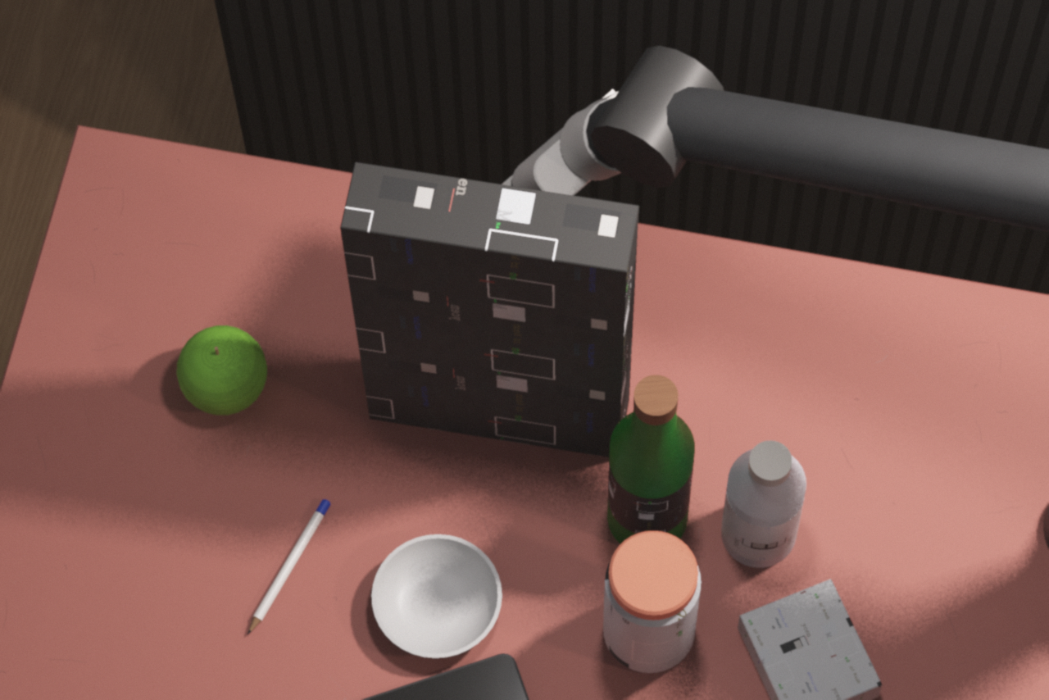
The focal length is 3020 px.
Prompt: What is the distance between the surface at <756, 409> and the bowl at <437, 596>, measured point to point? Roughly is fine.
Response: 28cm

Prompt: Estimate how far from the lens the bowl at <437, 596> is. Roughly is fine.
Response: 222cm

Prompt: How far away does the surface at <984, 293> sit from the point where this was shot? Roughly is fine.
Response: 232cm

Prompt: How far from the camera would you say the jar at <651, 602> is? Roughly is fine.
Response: 208cm

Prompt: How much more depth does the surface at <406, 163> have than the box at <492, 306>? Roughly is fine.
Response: 103cm

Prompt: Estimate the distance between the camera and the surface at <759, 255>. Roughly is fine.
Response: 233cm

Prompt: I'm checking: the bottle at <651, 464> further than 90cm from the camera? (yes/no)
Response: yes

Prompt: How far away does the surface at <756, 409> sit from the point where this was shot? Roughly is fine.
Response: 228cm

